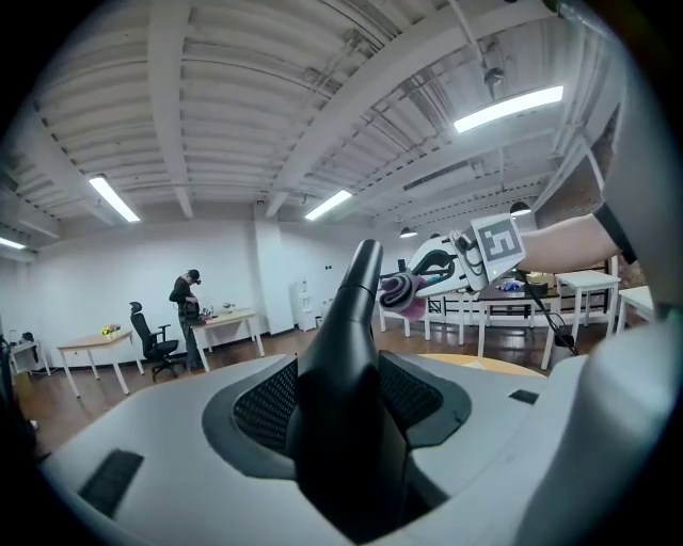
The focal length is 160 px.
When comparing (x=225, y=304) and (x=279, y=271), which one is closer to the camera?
(x=225, y=304)

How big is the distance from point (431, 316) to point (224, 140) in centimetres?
413.5

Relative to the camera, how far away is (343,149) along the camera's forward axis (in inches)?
81.57

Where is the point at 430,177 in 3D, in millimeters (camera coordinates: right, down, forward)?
(1713, -1758, 2557)

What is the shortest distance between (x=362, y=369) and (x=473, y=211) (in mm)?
6306

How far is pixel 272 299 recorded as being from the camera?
3135 mm

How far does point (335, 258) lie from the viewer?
175.93 inches

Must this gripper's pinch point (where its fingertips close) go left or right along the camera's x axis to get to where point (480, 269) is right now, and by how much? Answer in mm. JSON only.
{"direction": "right", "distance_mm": 198}

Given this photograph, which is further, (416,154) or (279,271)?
(279,271)

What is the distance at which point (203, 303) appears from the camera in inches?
94.90

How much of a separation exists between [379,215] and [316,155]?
12.441ft

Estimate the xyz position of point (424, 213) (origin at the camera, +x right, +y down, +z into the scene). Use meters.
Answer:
(2.886, -1.941, 4.979)

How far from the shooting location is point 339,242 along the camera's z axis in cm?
461.7

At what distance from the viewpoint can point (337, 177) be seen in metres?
2.817

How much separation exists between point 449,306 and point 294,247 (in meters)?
3.507

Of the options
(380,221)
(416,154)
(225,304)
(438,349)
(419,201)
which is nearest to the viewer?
(438,349)

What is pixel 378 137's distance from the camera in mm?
1843

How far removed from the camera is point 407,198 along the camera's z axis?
4045 millimetres

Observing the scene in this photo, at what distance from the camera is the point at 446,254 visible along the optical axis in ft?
0.757

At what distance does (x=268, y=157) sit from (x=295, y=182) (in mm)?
556

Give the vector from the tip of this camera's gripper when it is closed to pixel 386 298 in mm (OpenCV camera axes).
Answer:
(62, -12, 123)

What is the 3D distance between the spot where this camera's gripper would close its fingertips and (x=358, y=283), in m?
0.053

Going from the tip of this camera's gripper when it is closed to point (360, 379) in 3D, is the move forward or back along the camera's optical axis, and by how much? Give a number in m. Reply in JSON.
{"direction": "back", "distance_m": 0.019}

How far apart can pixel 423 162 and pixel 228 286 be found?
422.5 centimetres

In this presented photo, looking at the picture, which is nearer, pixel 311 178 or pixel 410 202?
pixel 311 178

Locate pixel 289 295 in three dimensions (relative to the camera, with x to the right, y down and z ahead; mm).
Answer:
(-1139, 584, 3543)

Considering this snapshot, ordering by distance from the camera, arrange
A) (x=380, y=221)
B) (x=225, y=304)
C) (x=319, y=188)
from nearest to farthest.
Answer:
(x=225, y=304)
(x=319, y=188)
(x=380, y=221)
